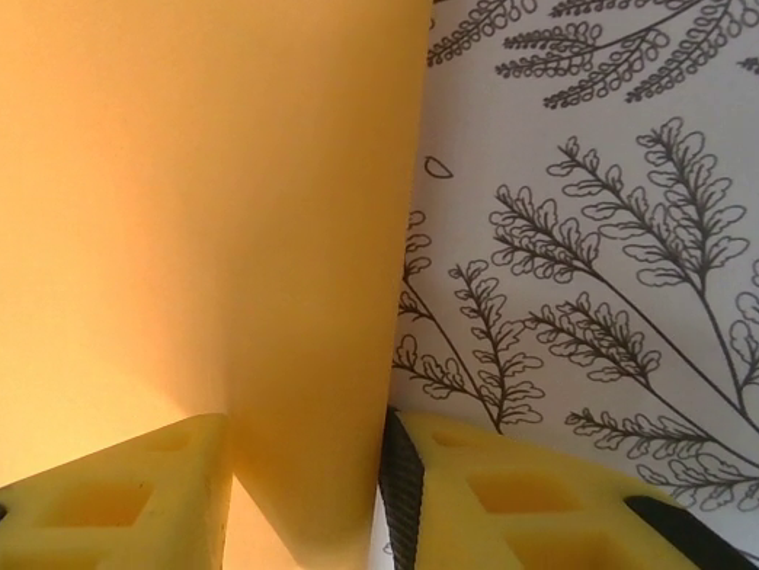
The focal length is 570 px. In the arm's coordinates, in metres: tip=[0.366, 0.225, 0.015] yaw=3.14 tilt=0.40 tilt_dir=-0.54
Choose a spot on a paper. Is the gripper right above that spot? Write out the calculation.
Paper: at (185, 165)
Going straight down, the gripper lands at: (312, 436)
Error right in the picture ≈ -0.020 m
Error up in the picture ≈ 0.044 m
Picture right, in the arm's axes = (cos(yaw), sin(yaw)) = (cos(3.14), sin(3.14)) = (-1.000, 0.002)
Picture up, in the arm's axes = (-sin(yaw), cos(yaw)) = (-0.002, -1.000)
Move = error right × picture right + error up × picture up = -0.020 × (-1.000, 0.002) + 0.044 × (-0.002, -1.000) = (0.020, -0.044) m
Goal = tip + move = (0.366, 0.225) + (0.020, -0.044) = (0.386, 0.181) m
Length of the move = √(0.020² + (-0.044)²) = 0.048 m
Lined up (within 0.02 m)? 0.048 ≥ 0.02, so no
